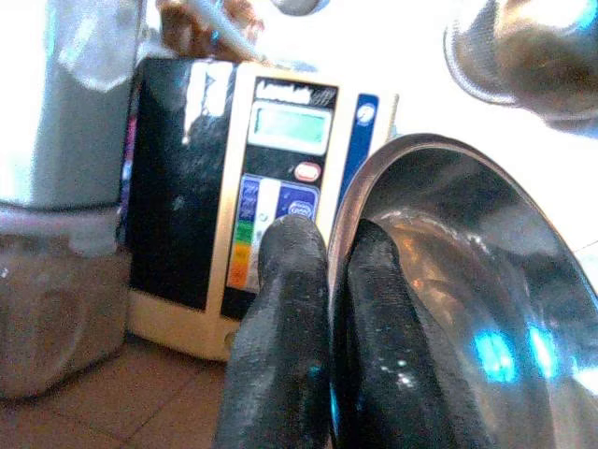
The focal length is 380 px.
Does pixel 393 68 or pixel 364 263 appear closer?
pixel 364 263

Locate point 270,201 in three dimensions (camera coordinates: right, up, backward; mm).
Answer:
(-28, 19, -328)

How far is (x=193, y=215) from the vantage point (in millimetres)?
346

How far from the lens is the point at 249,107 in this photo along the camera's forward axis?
32.5 cm

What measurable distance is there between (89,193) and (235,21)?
0.729 feet

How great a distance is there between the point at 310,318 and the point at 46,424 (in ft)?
1.02

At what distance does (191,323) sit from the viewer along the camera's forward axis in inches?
14.03

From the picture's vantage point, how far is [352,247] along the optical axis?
8.7 cm

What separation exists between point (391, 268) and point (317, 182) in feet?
0.81

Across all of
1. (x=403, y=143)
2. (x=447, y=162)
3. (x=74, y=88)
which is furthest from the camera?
(x=74, y=88)

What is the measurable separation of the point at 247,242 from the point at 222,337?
0.09 m

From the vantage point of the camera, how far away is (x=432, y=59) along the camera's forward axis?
45.2cm

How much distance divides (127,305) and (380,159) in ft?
1.06

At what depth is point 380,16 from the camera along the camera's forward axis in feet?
1.51

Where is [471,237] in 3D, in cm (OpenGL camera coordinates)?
(8.5, -0.7, -18.9)

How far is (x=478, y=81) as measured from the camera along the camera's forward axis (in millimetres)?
427

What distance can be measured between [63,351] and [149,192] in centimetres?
15.0

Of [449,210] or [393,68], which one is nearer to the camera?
[449,210]

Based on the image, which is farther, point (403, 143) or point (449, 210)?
point (449, 210)

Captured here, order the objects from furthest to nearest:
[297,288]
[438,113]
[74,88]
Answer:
[438,113] → [74,88] → [297,288]

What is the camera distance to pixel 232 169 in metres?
0.33

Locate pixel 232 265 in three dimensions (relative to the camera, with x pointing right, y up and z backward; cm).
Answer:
(-6.3, -3.7, -34.1)

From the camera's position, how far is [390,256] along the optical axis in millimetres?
82
